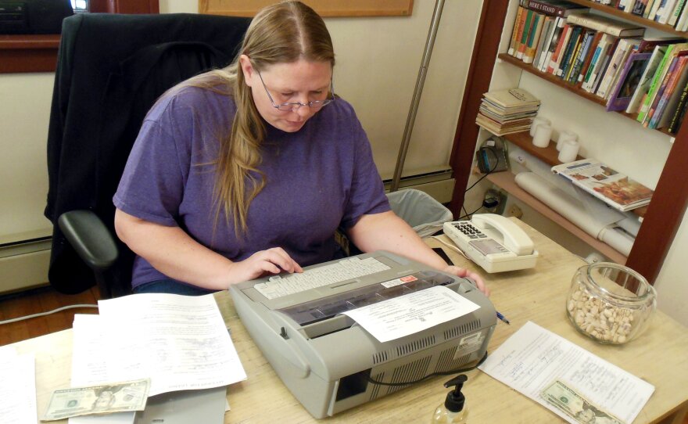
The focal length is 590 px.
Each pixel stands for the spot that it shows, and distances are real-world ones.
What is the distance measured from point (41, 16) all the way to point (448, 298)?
1.59 metres

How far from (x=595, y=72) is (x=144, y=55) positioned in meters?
1.63

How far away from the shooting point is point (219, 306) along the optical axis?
117 cm

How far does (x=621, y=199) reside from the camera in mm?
2127

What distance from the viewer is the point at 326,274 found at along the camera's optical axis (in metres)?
1.17

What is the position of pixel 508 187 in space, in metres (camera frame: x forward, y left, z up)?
(2.67, -0.74, 0.11)

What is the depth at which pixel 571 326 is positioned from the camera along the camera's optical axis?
1.27 metres

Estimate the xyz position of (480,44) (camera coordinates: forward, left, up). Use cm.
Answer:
(270, -62, 76)

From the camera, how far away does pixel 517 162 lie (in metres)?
2.79

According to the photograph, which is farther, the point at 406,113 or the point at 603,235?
the point at 406,113

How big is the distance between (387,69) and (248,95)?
53.9 inches

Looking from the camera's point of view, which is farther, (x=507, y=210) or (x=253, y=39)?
(x=507, y=210)

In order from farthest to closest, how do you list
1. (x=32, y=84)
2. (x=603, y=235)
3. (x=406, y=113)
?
(x=406, y=113)
(x=603, y=235)
(x=32, y=84)

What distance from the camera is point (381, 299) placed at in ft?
3.49

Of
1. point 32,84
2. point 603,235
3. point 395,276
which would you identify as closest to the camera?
point 395,276

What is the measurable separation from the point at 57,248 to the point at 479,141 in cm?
200

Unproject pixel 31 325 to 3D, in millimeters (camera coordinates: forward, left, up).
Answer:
(2088, 1101, -398)

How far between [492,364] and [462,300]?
16cm

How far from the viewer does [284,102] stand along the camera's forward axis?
4.07 ft

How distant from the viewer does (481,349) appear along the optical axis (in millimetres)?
1122

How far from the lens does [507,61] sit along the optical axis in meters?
2.60

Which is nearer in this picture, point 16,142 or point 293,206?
point 293,206

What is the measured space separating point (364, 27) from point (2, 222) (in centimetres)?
152
